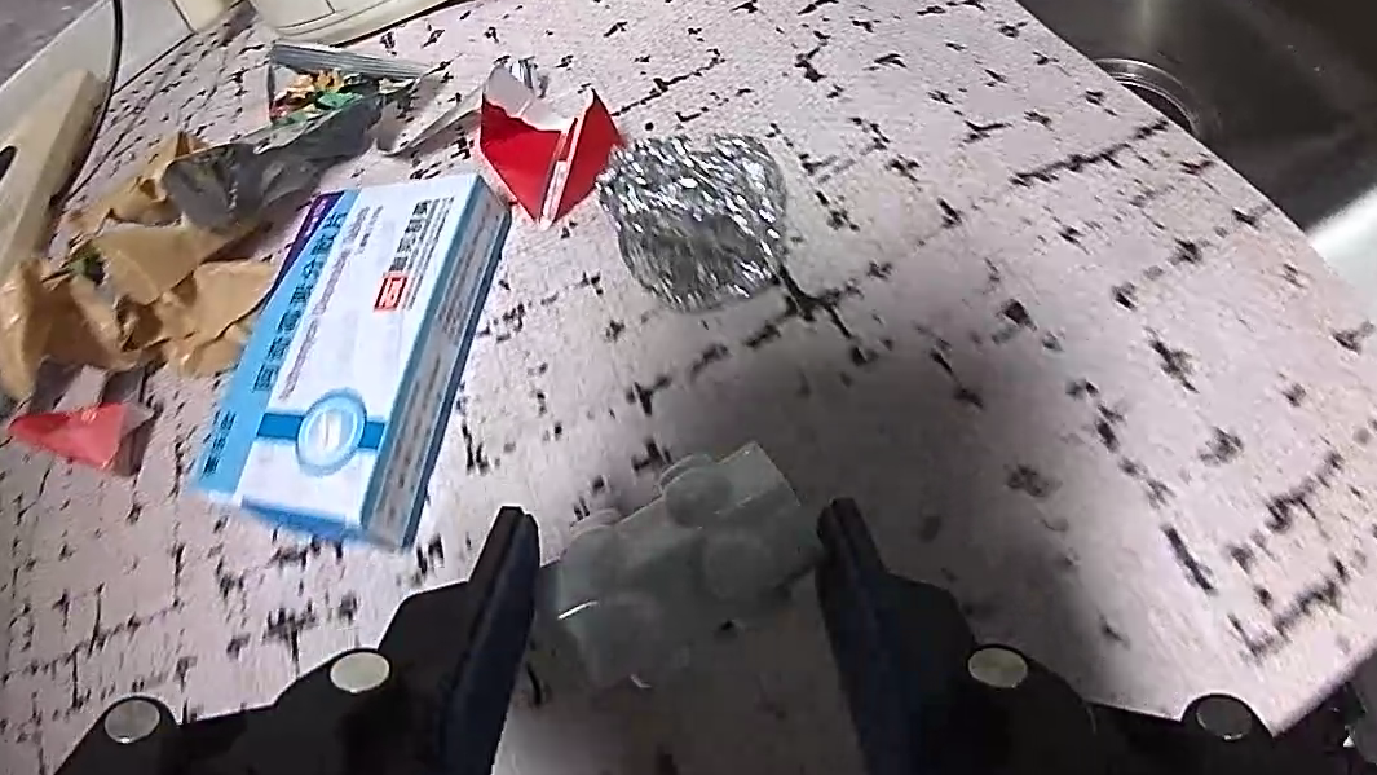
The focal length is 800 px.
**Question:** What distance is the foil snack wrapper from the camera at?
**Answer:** It's 19.2cm away.

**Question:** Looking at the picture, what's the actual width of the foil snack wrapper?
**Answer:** About 4.2cm, judging by the image.

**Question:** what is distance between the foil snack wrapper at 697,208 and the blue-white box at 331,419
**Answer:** About 10.4cm, straight-line.

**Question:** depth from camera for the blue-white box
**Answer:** Depth: 18.2cm.

